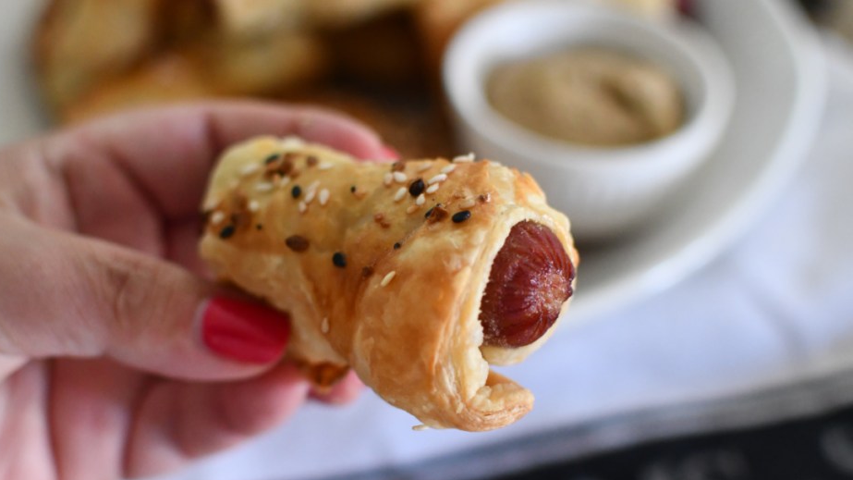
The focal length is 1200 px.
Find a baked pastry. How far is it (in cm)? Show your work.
Pixel: (396, 271)
Edge pixels: (206, 194), (549, 334)
Size in the image = √((549 - 206)² + (334 - 194)²) = 370 px
Actual size ≈ 6.3 cm
Distance from the camera = focal length × actual size / size in the image = 1200 × 6.3 / 370 = 20.4 cm
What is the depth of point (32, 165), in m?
0.279
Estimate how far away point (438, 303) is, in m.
0.191
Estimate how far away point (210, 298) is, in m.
0.230
